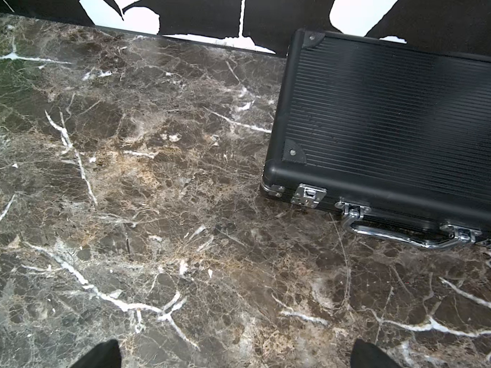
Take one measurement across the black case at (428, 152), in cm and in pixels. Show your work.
Real size ≈ 21.7 cm
Endpoints: (414, 245), (444, 54)
Size in the image = √((444 - 414)² + (245 - 54)²) = 193 px
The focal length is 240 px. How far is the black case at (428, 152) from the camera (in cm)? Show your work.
Distance from the camera = focal length × real size / size in the image = 240 × 21.7 / 193 = 27.0 cm
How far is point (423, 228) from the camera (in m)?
0.259
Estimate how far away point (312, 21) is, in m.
0.342
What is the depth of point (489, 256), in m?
0.269
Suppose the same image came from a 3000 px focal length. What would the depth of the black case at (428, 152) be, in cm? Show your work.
Distance from the camera = focal length × real size / size in the image = 3000 × 21.7 / 193 = 337.3 cm
